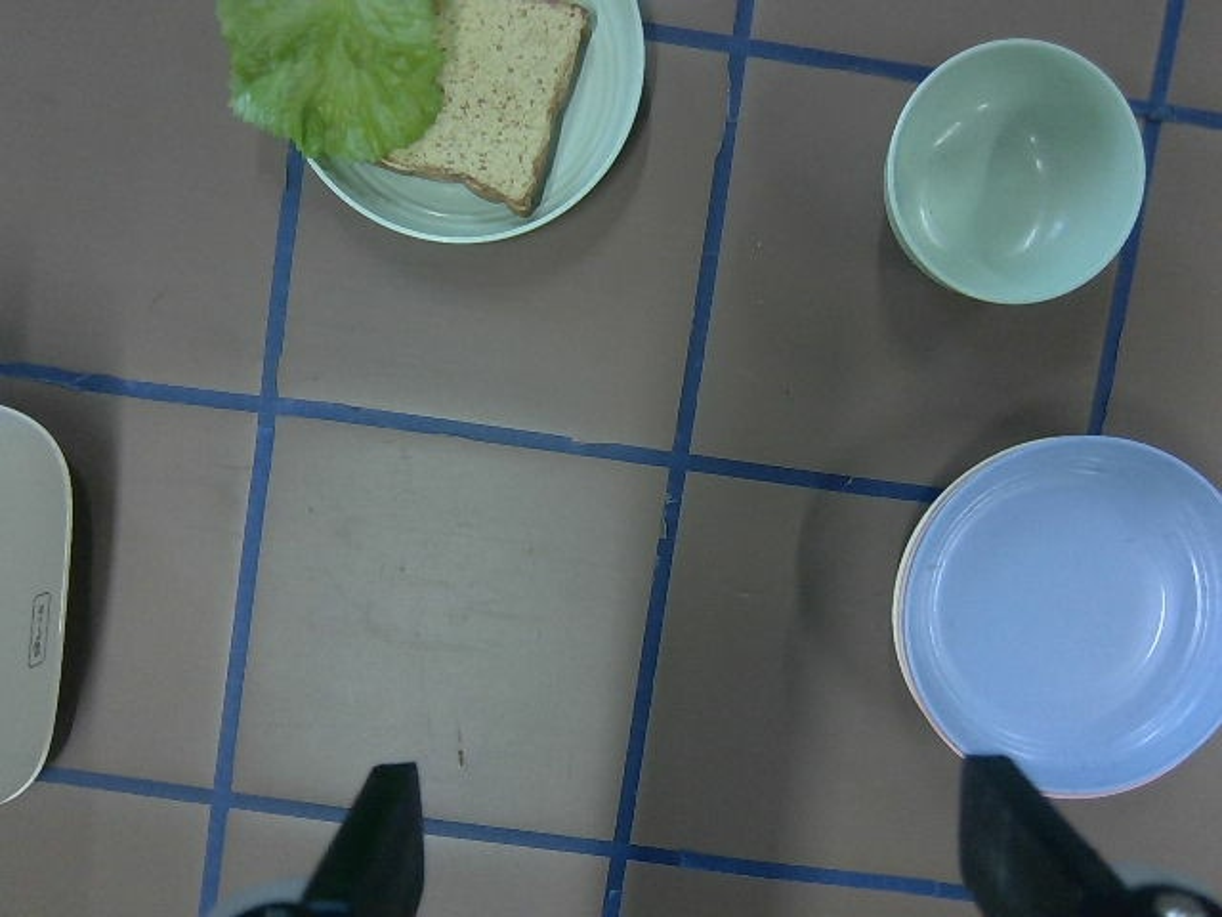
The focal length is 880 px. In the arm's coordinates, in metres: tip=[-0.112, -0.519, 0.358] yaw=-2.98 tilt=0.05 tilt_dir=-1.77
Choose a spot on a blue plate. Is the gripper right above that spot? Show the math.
Blue plate: pixel (1058, 587)
Going straight down, the gripper lands at: (628, 519)
Gap right in the picture ≈ 0.255 m
Gap up in the picture ≈ -0.044 m
Picture right, in the arm's axes = (cos(yaw), sin(yaw)) = (cos(-2.98), sin(-2.98)) = (-0.987, -0.161)
Picture up, in the arm's axes = (-sin(yaw), cos(yaw)) = (0.161, -0.987)
Move = gap right × picture right + gap up × picture up = 0.255 × (-0.987, -0.161) + (-0.044) × (0.161, -0.987) = (-0.259, 0.002) m
Goal = tip + move = (-0.112, -0.519) + (-0.259, 0.002) = (-0.371, -0.517) m
Length of the move = √((-0.259)² + 0.002²) = 0.259 m
Lined up (within 0.02 m)? 0.259 ≥ 0.02, so no
